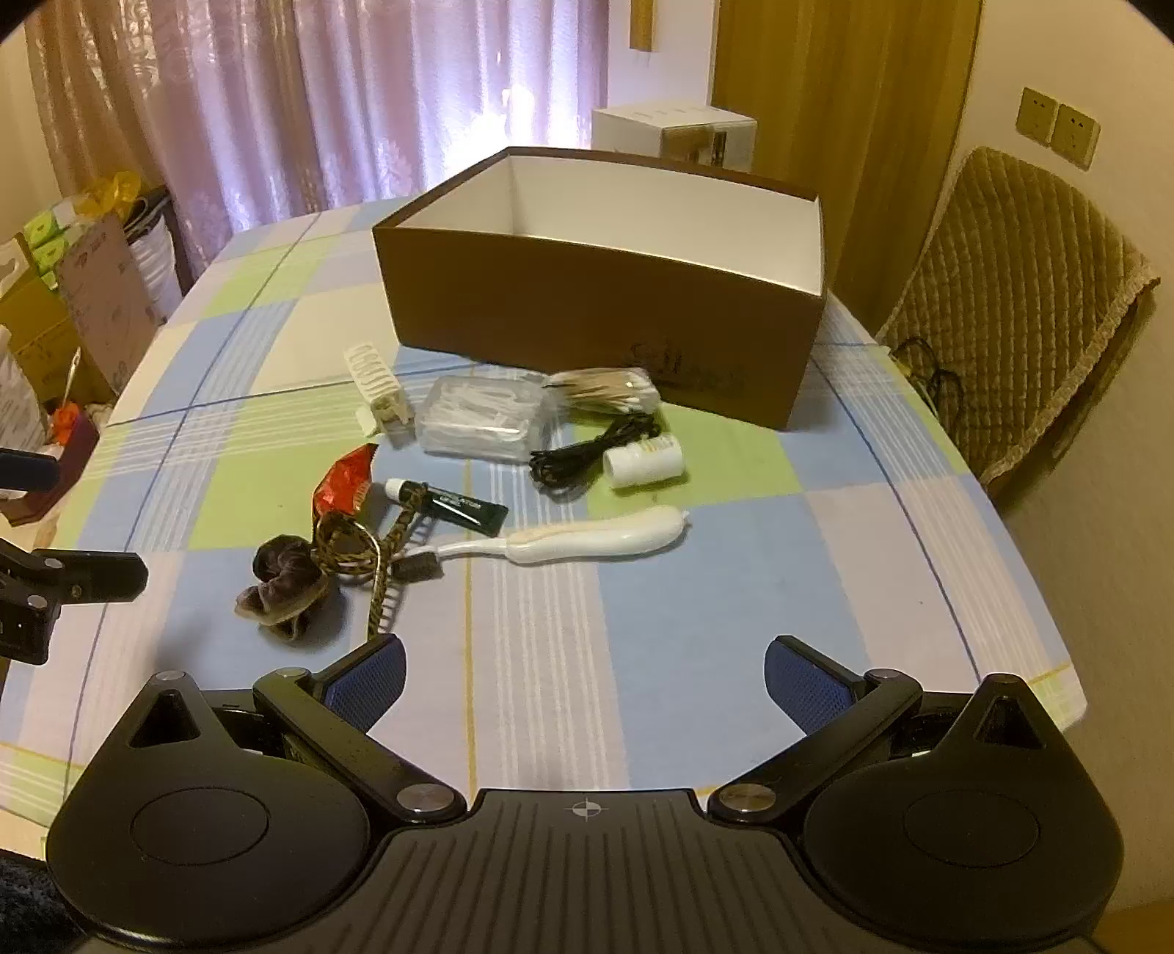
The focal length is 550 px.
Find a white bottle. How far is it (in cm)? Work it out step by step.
Pixel: (646, 458)
Edges: (603, 474), (682, 452)
Span in the image = √((682 - 603)² + (474 - 452)²) = 82 px
Real span ≈ 5.2 cm
Distance = focal length · real span / span in the image = 550 · 5.2 / 82 = 34.9 cm
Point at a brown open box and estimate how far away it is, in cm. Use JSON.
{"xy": [587, 309], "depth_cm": 36.9}
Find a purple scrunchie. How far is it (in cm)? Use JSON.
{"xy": [282, 587], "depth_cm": 26.2}
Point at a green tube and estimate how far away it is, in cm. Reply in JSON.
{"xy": [451, 503], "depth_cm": 33.7}
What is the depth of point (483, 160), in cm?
48.0
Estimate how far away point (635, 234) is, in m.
0.550
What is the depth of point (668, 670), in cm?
27.9
